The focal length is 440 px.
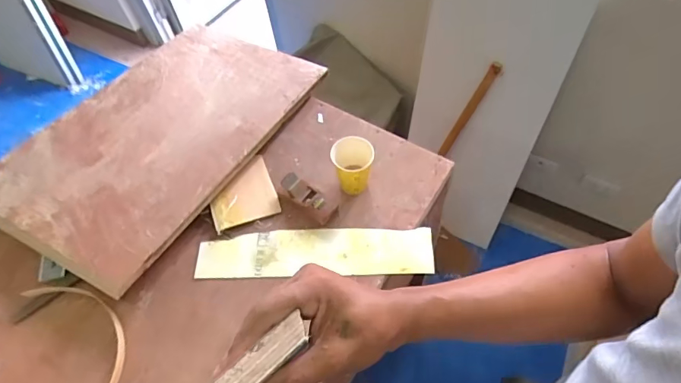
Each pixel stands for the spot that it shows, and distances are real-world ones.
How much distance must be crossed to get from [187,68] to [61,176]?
1.096ft

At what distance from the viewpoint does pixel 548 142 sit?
121.1cm

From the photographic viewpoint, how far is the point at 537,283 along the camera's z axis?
1.281ft

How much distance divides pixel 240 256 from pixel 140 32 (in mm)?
1988

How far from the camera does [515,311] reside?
0.379m

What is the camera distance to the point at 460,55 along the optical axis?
3.622ft

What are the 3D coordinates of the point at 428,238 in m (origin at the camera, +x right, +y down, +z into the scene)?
(0.148, 0.079, 0.733)

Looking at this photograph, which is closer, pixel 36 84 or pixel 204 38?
pixel 204 38

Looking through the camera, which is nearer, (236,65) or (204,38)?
(236,65)

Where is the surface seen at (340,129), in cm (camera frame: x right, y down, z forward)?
(0.1, -12.3, 87.4)

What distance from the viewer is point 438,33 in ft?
3.331

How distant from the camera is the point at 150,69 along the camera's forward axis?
973 millimetres

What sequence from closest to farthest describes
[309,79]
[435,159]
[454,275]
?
[435,159] < [309,79] < [454,275]

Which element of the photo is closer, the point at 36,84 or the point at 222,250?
the point at 222,250

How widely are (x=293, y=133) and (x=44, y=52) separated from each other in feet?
5.469

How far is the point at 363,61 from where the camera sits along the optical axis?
1.416m

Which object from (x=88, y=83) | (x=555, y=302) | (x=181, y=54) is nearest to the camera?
(x=555, y=302)

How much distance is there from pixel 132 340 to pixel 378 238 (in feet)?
1.316

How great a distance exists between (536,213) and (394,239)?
0.980m

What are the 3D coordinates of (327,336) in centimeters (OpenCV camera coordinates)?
(-0.8, 10.5, 32.9)

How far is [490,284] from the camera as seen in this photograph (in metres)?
0.397

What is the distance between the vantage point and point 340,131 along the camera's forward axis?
2.875 feet

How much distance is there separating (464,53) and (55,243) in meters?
0.949
